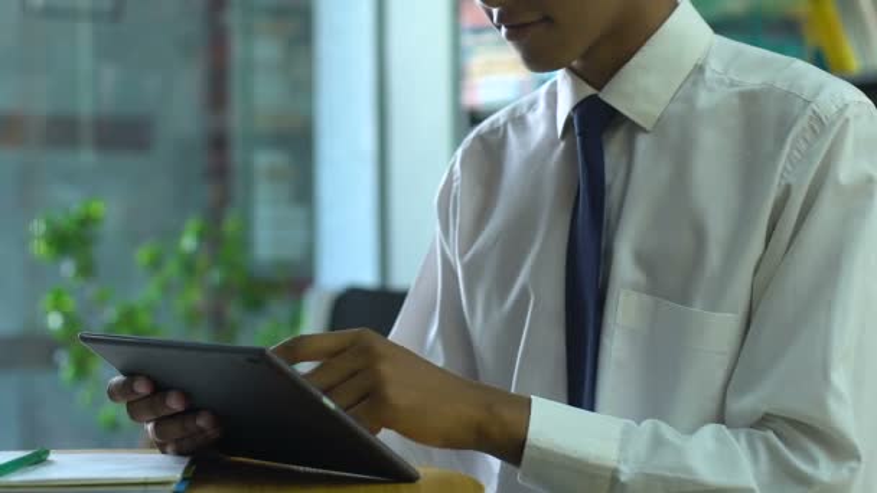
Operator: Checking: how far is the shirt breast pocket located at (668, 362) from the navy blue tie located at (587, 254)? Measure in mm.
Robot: 122 mm
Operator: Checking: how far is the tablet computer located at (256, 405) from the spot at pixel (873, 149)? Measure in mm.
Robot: 579 mm
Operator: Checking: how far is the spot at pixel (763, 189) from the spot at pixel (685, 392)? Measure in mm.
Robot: 188 mm
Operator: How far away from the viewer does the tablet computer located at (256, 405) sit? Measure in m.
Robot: 1.475 m
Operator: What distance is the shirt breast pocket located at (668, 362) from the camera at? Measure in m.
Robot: 1.724 m
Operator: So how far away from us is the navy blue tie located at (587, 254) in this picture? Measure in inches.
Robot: 69.1 in
